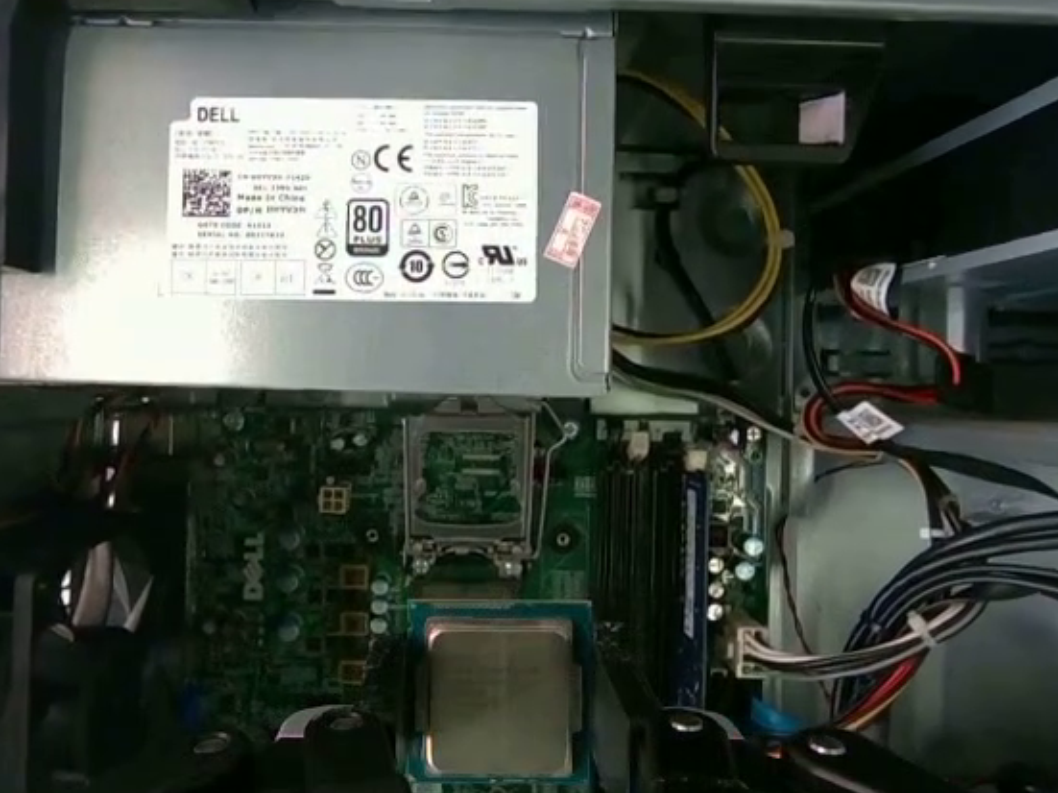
How much does the power supply box at <325, 185> measure along its longest side? Use a full sentence. The estimated length of the power supply box at <325, 185> is 11.6 cm.
distance from the open socket at <471, 482> to the motherboard at <287, 552>? Use a full sentence. The straight-line distance between the open socket at <471, 482> and the motherboard at <287, 552> is 7.7 cm.
So how far away from us is the power supply box at <325, 185> in this picture? Use a full sentence. From where the picture was taken, the power supply box at <325, 185> is about 15.9 cm away.
the power supply box at <325, 185>, width
Use a full sentence. The power supply box at <325, 185> is approximately 7.9 cm in width.
